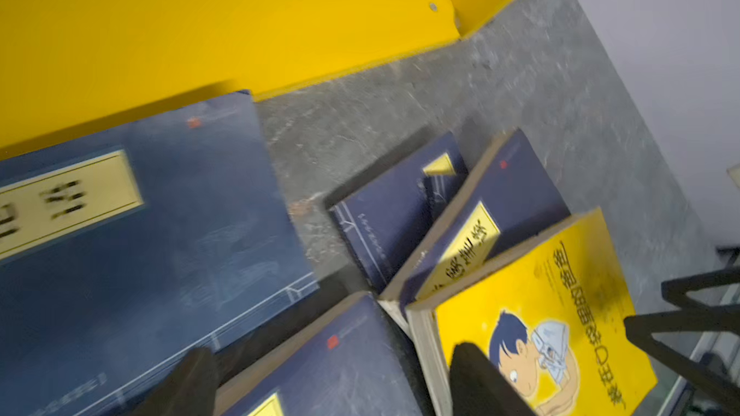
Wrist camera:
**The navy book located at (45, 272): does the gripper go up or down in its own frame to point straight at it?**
Down.

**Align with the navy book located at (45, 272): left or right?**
left

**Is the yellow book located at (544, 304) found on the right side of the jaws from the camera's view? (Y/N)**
Y.

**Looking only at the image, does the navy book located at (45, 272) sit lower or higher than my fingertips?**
Higher.

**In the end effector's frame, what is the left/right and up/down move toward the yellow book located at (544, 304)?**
Right: 15.1 cm, then down: 11.0 cm.

